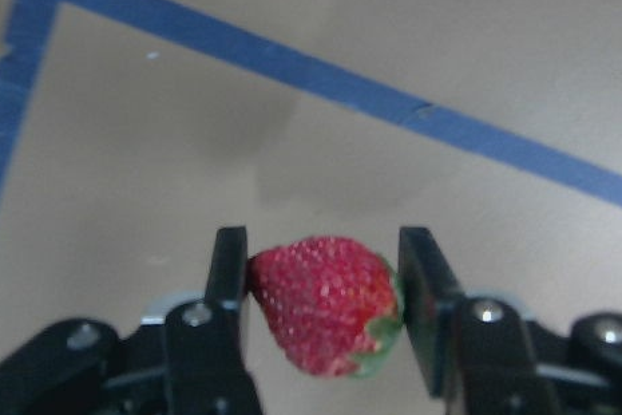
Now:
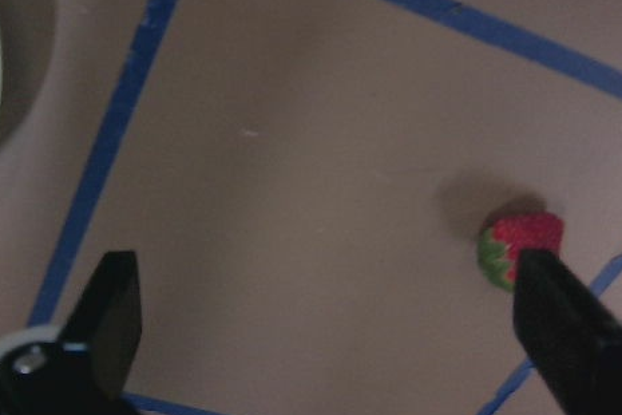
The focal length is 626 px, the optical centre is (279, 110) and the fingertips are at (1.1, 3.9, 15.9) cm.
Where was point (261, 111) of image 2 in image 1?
[165, 239]
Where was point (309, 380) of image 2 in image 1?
out of view
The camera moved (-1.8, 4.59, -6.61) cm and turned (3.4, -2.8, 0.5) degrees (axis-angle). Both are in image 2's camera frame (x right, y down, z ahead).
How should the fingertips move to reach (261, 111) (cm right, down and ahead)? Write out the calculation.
Same point in image 1: (165, 239)
Lens distortion: small
Corrected for the turn = (165, 239) rotated by (-3.4, 2.8, -0.5) degrees = (196, 278)
Parallax in y = 278 - 111 = 167 px
Pixels from centre = 278 - 110 = 168 px
Depth = (focal length * move down - pixels from centre * move ahead) / parallax = (626 * 4.59 - 168 * (-6.61)) / 167 = (2873.34 - (-1110.48)) / 167 = 3983.82 / 167 = 23.9 cm
Right of the camera = (x - centre x) * depth / focal length = (261 - 279) * 23.9 / 626 = -0.7 cm
Down from the camera = (y - centre y) * depth / focal length = (111 - 110) * 23.9 / 626 = 0.0 cm
From the fingertips = (right, down, depth) - fingertips = (-0.7, 0.0, 23.9) - (1.1, 3.9, 15.9) = (-1.8, -3.9, 8.0) cm
Between the fingers? no
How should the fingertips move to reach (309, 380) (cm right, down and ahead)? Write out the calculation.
Same point in image 1: out of view, so can't triangulate
Depth by eye ~ 31.4 cm
Right of the camera = (x - centre x) * depth / focal length = (309 - 279) * 31.4 / 626 = 1.5 cm
Down from the camera = (y - centre y) * depth / focal length = (380 - 110) * 31.4 / 626 = 13.5 cm
From the fingertips = (right, down, depth) - fingertips = (1.5, 13.5, 31.4) - (1.1, 3.9, 15.9) = (0.4, 9.6, 15.5) cm
Between the fingers? no
